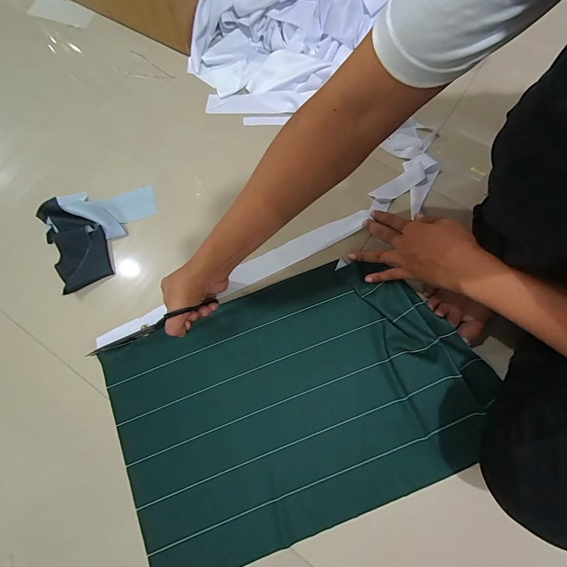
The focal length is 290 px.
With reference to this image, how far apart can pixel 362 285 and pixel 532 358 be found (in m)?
0.234

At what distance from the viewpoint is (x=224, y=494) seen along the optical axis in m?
0.428

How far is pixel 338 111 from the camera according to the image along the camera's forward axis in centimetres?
29.4

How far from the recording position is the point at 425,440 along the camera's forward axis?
434 mm

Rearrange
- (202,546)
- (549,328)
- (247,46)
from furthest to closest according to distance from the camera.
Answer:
1. (247,46)
2. (202,546)
3. (549,328)

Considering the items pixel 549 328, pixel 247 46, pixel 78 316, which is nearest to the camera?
pixel 549 328

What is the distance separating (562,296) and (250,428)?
41.8cm

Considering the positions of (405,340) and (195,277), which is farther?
(405,340)

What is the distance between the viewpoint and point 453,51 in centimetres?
22.0

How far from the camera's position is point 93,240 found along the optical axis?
50.2 centimetres

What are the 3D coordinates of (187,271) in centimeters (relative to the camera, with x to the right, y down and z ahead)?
(-12.7, -1.6, 38.5)

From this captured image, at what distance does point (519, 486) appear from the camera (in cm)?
31.0

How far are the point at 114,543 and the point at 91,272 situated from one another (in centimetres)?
41.8

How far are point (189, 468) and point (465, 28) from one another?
57.4cm

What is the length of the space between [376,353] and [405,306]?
88mm

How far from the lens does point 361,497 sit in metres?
0.422

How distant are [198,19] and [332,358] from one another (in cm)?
67.7

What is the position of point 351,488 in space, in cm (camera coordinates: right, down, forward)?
(9.9, 29.7, 42.4)

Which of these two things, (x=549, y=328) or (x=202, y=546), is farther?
(x=202, y=546)

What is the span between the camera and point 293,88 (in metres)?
0.559

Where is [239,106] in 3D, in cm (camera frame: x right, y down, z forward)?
(-8.6, -34.8, 57.6)

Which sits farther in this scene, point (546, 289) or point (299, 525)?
point (299, 525)

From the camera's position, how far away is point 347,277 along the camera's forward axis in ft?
1.607
